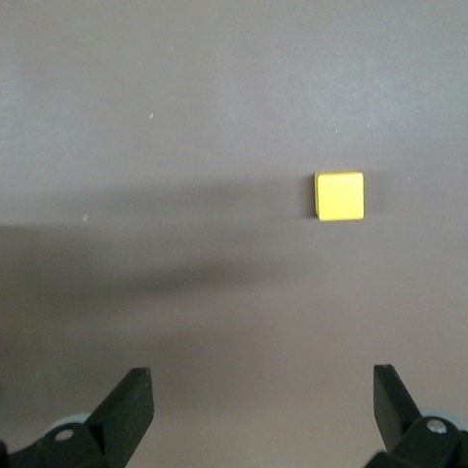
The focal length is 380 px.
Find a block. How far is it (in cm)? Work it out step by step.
Location: (338, 189)
Opposite edges: (315, 196), (364, 196)
Apparent size = 364 - 315 = 49 px
Physical size ≈ 5.3 cm
Depth = focal length · physical size / apparent size = 380 · 5.3 / 49 = 41.1 cm
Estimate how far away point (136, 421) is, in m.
0.135
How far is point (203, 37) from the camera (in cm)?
41.4
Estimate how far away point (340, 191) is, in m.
0.415
